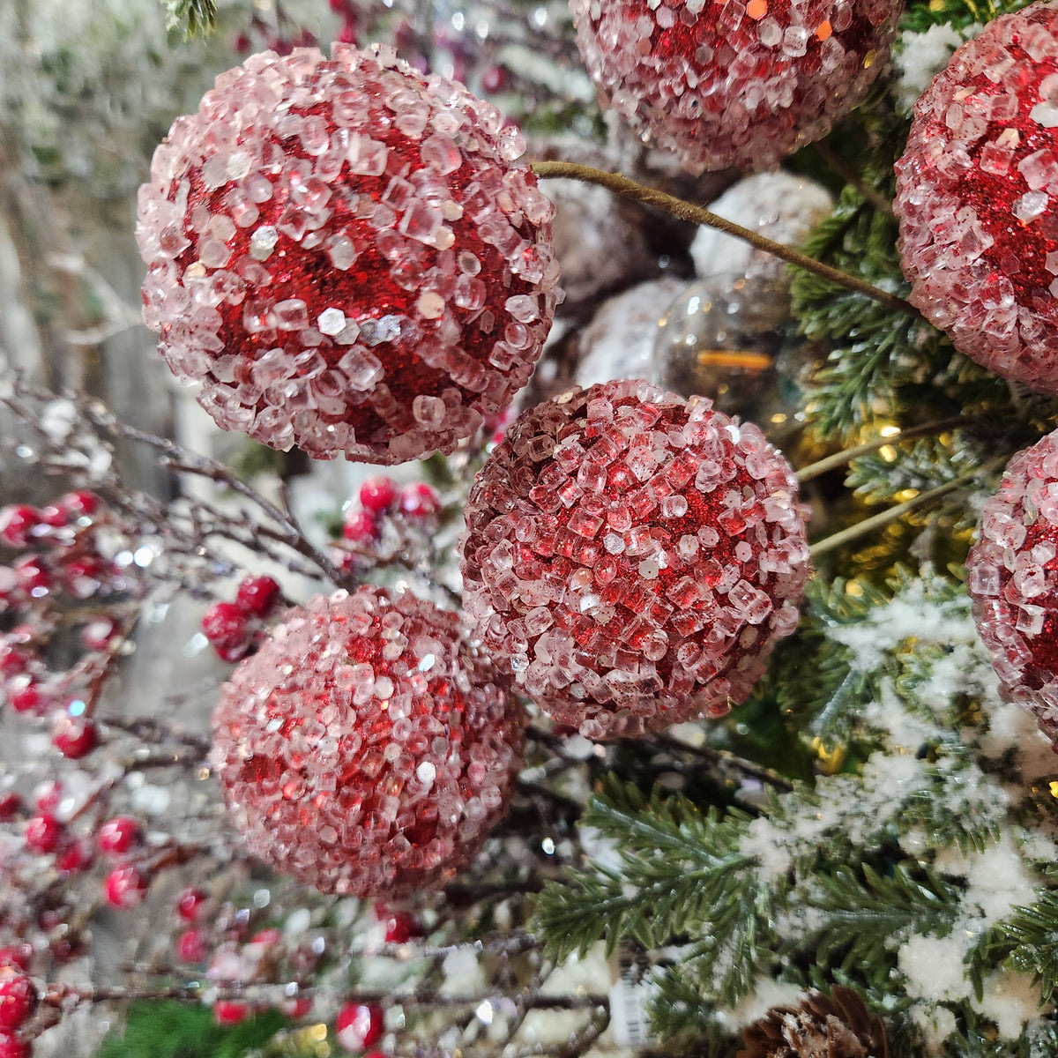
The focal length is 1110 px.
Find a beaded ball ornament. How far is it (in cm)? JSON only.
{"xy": [346, 257], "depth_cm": 15.0}
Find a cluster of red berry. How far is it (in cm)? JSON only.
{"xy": [242, 618], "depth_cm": 25.9}
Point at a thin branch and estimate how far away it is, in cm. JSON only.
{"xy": [720, 226], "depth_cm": 18.0}
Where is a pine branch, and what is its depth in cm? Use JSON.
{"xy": [660, 882], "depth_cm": 21.7}
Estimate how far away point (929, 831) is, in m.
0.213
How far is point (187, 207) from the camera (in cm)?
15.6
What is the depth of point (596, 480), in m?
0.167
